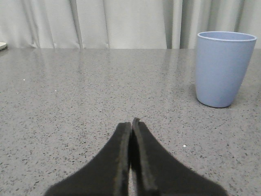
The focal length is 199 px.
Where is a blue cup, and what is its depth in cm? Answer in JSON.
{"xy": [223, 68], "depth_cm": 27.2}
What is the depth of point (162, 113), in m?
0.295
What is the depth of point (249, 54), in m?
0.265
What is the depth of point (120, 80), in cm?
41.4
